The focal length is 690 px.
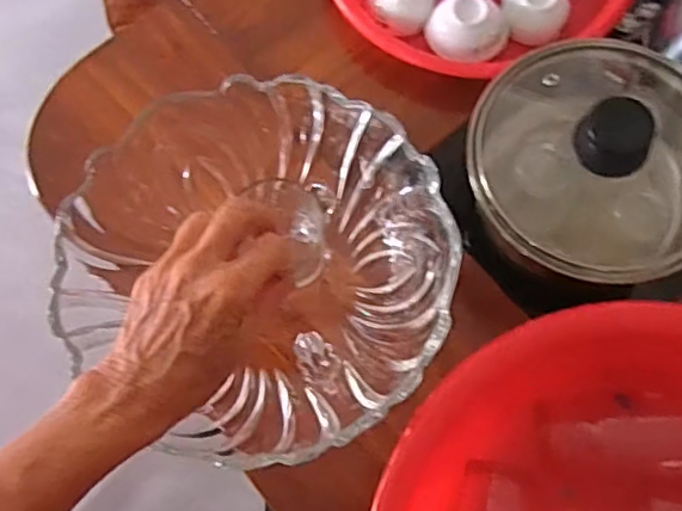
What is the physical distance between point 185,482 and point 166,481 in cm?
3.4

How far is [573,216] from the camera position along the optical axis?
460mm

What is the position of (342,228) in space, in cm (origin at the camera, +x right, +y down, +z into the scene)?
(0.1, -1.8, 47.4)

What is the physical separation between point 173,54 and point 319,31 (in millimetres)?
120

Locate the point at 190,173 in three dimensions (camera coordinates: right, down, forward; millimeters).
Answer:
(-102, -55, 470)

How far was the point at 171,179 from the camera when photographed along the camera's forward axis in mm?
466

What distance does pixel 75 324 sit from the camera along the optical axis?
40.3cm

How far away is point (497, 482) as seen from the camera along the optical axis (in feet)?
1.378

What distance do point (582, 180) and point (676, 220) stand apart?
72 millimetres

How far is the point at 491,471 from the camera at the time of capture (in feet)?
1.389

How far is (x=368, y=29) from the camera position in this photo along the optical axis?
1.796ft

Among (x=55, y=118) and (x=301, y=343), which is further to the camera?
(x=55, y=118)

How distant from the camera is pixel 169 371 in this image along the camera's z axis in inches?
13.29

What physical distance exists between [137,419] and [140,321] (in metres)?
0.050

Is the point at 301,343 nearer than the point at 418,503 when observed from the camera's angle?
No

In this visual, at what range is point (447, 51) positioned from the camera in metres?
0.533

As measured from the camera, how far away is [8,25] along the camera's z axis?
5.177 ft

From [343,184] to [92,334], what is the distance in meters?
0.186

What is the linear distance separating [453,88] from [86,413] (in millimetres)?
376

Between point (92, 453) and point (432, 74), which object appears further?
point (432, 74)

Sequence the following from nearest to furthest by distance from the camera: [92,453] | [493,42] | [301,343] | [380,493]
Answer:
1. [92,453]
2. [380,493]
3. [301,343]
4. [493,42]

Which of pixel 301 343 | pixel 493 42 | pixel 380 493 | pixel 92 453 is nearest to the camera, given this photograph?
pixel 92 453

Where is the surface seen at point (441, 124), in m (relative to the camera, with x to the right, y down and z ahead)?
(0.078, -0.102, 0.537)
